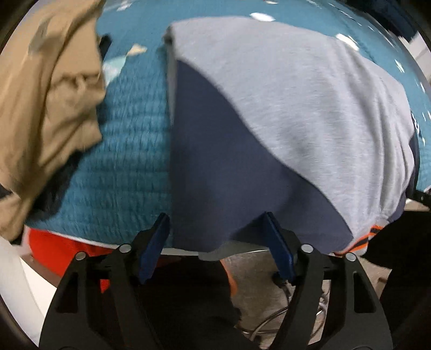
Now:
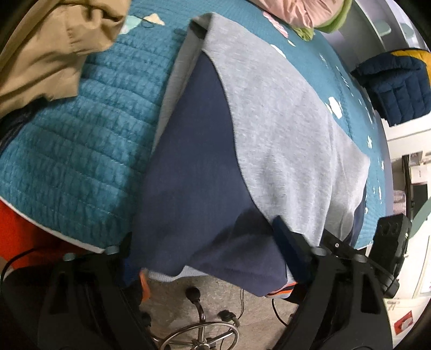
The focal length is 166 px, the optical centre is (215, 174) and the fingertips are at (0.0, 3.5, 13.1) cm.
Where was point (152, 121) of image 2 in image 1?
[168, 129]
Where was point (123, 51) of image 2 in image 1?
[123, 88]
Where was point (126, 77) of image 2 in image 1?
[135, 106]
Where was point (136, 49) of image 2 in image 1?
[133, 81]
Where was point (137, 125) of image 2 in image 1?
[158, 137]
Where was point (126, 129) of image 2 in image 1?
[151, 145]
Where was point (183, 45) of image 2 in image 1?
[169, 57]
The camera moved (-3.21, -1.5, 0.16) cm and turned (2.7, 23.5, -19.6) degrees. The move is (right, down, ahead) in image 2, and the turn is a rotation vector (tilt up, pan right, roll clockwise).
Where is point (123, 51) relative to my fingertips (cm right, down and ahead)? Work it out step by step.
In image 1: (123, 88)
Lens distortion: too large to triangulate
Depth by eye ≈ 11.1 cm
Right of the camera ≈ -9.2 cm
Down from the camera ≈ -12.2 cm
Offset = (right, down, depth) − fingertips = (-9.2, -12.2, 11.1) − (0.0, 3.5, 13.1) = (-9.2, -15.7, -2.0) cm
Would closing now pinch that exact spot? no
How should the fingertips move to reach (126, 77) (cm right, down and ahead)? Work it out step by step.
In image 1: (135, 106)
Lens distortion: too large to triangulate
Depth by eye ≈ 11.2 cm
Right of the camera ≈ -7.9 cm
Down from the camera ≈ -8.6 cm
Offset = (right, down, depth) − fingertips = (-7.9, -8.6, 11.2) − (0.0, 3.5, 13.1) = (-7.9, -12.1, -1.9) cm
Would closing now pinch that exact spot? no
